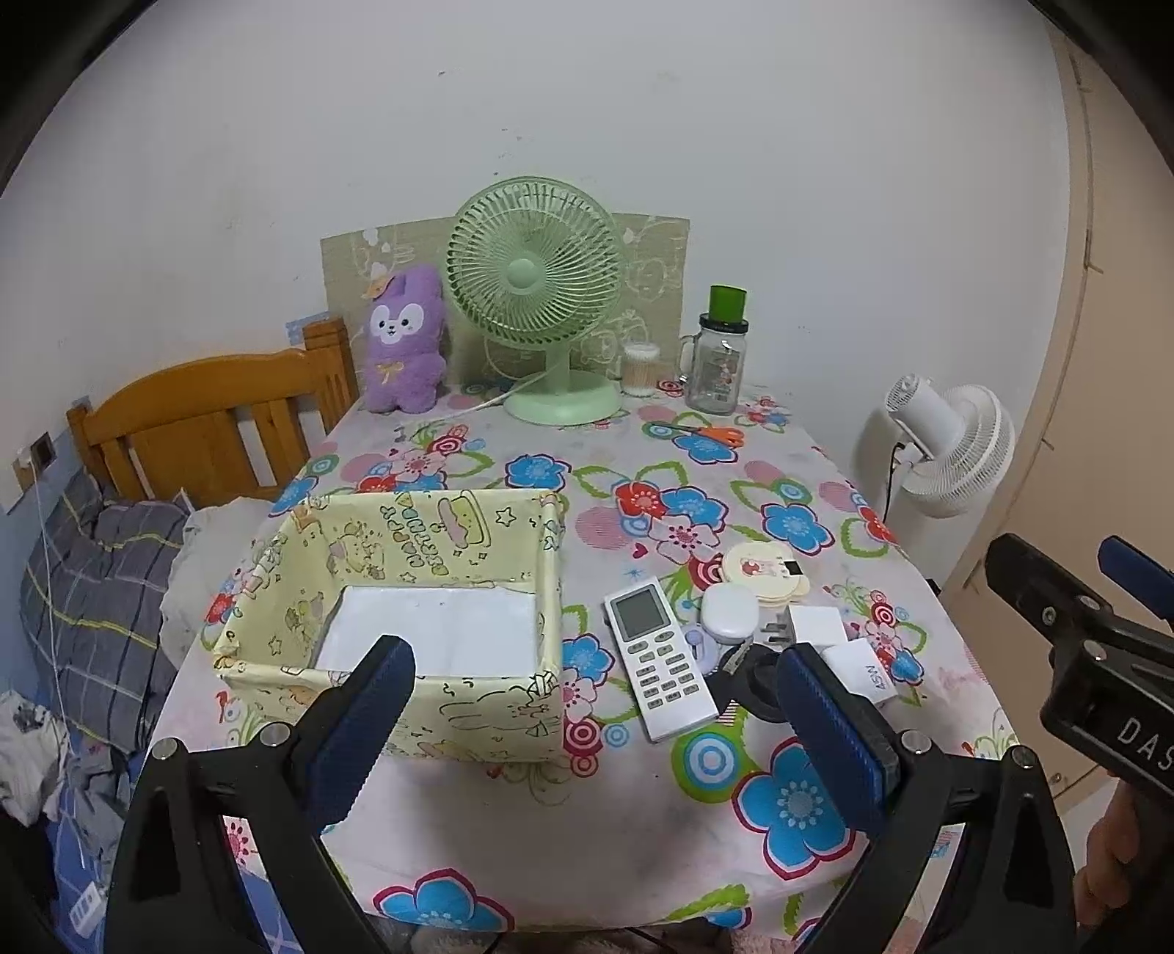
Centered and lined up on top of the purple plush toy, would the white remote extend past both ends of it?
a. yes
b. no
Answer: b.
Could the gripper sweep through the whole left half of the photo and hit the purple plush toy?
a. no
b. yes
Answer: b.
Ranking the objects by how close they appear to the image's bottom edge, closest first, does the purple plush toy rank above the white remote?
a. no
b. yes
Answer: a.
If the purple plush toy were pushed directly toward the centre of the photo, which way would it move in the image, right or left?
a. left
b. right
Answer: b.
If a camera held a short fixed distance away must tile images to capture a whole object, which of the purple plush toy or the white remote would need fewer tiles?
a. the white remote
b. the purple plush toy
Answer: a.
If depth is the z coordinate along the optical axis, pointing away from the lens, is the depth of the white remote lower than that of the green lid?
a. no
b. yes
Answer: b.
